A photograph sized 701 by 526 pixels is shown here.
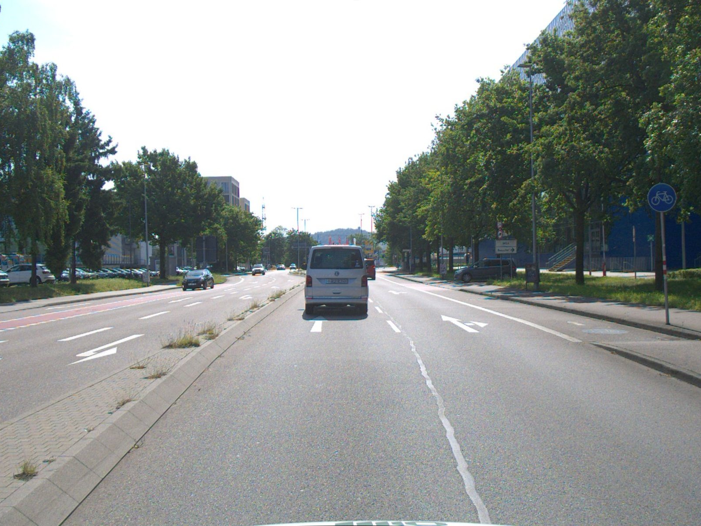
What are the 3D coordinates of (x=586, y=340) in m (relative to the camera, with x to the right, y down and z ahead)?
(4.61, 1.44, 13.78)

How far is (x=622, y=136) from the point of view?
29.7 m

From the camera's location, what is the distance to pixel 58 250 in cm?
4354

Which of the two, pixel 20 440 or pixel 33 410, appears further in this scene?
pixel 33 410

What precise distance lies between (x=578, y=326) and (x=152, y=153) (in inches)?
2694

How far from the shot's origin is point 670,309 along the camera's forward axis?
61.2 feet

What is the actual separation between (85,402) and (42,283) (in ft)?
136

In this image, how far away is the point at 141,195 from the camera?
245 feet

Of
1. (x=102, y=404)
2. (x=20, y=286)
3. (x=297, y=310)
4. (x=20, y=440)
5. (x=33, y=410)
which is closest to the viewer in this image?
(x=20, y=440)

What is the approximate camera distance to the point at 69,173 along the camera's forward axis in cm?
4046

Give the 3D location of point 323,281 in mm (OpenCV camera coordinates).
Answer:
(-759, 488, 19617)

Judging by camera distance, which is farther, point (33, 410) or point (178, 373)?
point (178, 373)

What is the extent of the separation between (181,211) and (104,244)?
20.7 metres

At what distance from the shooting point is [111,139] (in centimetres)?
5283

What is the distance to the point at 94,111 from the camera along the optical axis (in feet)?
174

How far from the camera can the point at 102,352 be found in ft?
40.9

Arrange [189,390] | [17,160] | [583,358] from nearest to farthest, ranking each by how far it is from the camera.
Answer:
[189,390]
[583,358]
[17,160]

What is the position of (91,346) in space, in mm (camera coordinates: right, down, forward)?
(-4970, 1523, 13611)

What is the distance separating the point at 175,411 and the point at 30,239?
35.3m

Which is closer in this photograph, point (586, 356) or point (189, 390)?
point (189, 390)

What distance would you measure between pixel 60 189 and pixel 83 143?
1543cm

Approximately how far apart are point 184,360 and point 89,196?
39733 mm

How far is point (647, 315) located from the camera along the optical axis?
56.4ft
